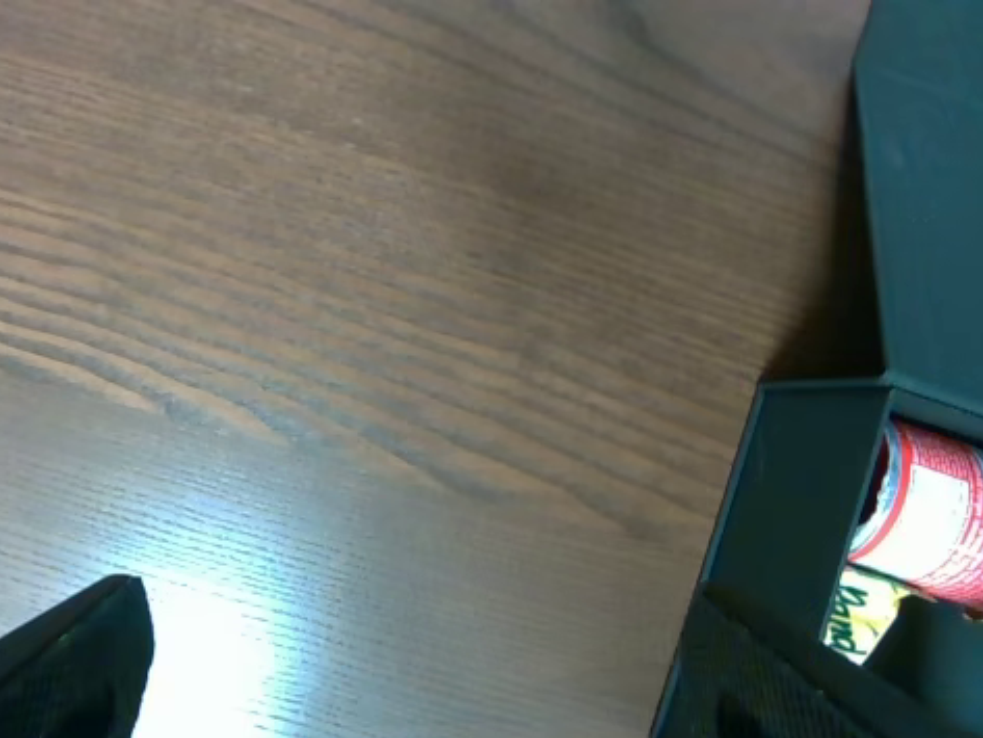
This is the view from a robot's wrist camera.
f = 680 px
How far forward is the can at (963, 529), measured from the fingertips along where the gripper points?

Around 13.0cm.

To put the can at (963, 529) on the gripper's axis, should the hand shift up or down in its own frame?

Down.

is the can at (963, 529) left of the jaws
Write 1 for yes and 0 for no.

0

